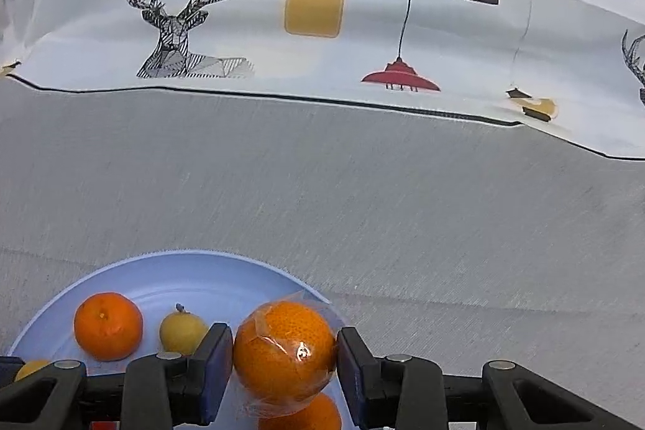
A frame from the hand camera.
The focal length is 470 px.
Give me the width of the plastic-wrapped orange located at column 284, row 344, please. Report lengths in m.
Best guess: 0.031 m.
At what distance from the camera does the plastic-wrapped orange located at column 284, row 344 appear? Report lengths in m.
Its depth is about 0.133 m.
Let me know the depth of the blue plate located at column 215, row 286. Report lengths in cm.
Roughly 26.7 cm from the viewpoint.
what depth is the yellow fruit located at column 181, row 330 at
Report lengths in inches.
Approximately 9.3 in.
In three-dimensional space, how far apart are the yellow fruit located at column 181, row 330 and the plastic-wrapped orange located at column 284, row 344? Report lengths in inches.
That's roughly 4.7 in.
